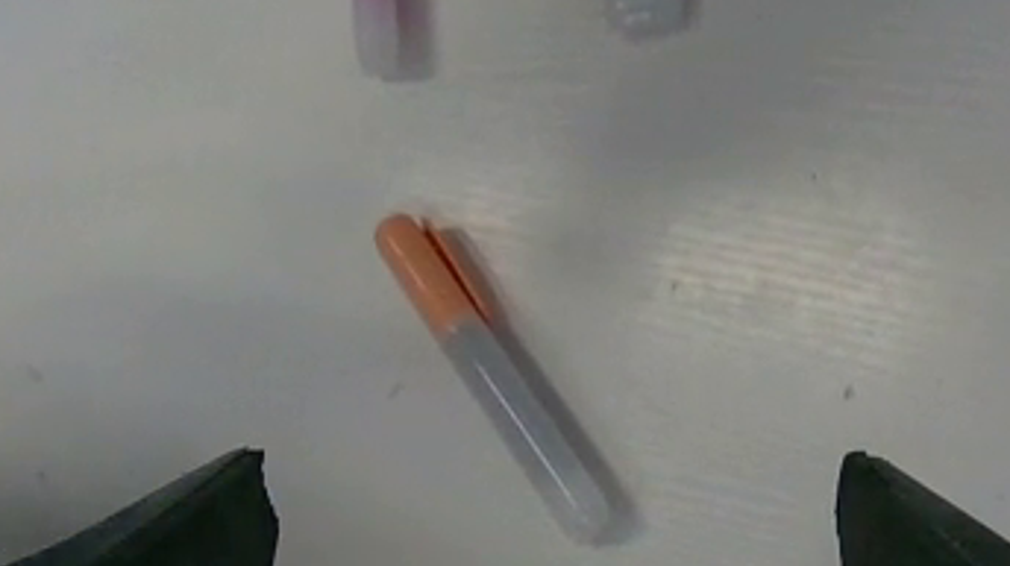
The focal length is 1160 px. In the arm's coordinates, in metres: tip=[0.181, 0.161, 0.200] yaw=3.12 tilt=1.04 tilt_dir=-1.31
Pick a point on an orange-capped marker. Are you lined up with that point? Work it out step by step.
Orange-capped marker: pixel (430, 262)
Where the gripper would land, going straight down: (862, 469)
Gap right in the picture ~ -0.126 m
Gap up in the picture ~ 0.061 m
Picture right, in the arm's axes = (cos(yaw), sin(yaw)) = (cos(3.12), sin(3.12)) = (-1.000, 0.022)
Picture up, in the arm's axes = (-sin(yaw), cos(yaw)) = (-0.022, -1.000)
Move = gap right * picture right + gap up * picture up = -0.126 * (-1.000, 0.022) + 0.061 * (-0.022, -1.000) = (0.125, -0.064) m
Goal = tip + move = (0.181, 0.161) + (0.125, -0.064) = (0.306, 0.097) m
Length of the move = sqrt(0.125**2 + (-0.064)**2) = 0.140 m
Lined up (within 0.02 m)? 0.140 >= 0.02, so no
